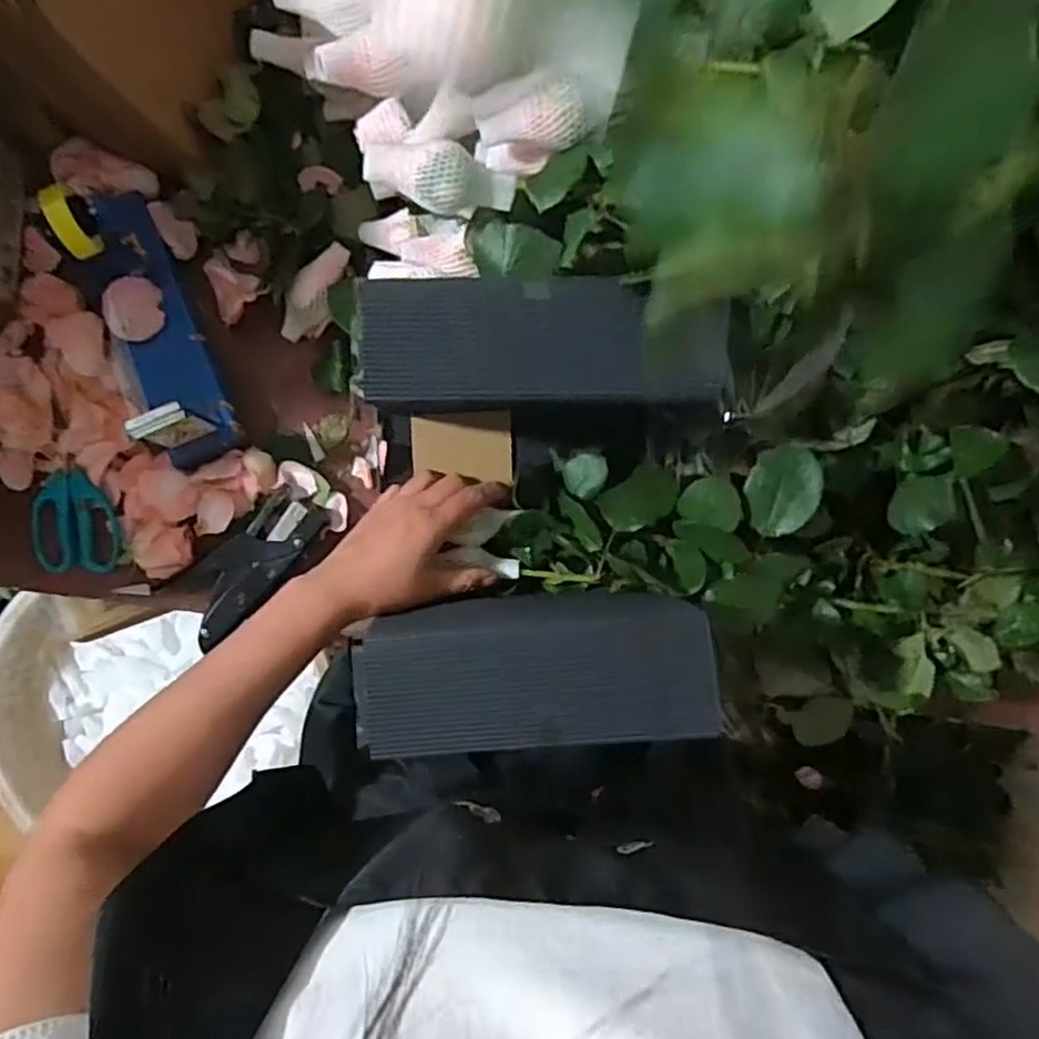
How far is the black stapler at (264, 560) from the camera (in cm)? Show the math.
Edges: (325, 510), (199, 647)
Real size: about 15.8 cm
Size in pixels = sqrt((325 - 199)^2 + (647 - 510)^2) = 186 px
Focal length: about 730 px
Distance from the camera = focal length * real size / size in pixels = 730 * 15.8 / 186 = 62.0 cm
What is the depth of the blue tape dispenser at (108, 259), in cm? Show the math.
Edges: (91, 194), (201, 466)
Real size: about 21.6 cm
Size in pixels = sqrt((201 - 91)^2 + (466 - 194)^2) = 293 px
Distance from the camera = focal length * real size / size in pixels = 730 * 21.6 / 293 = 53.8 cm
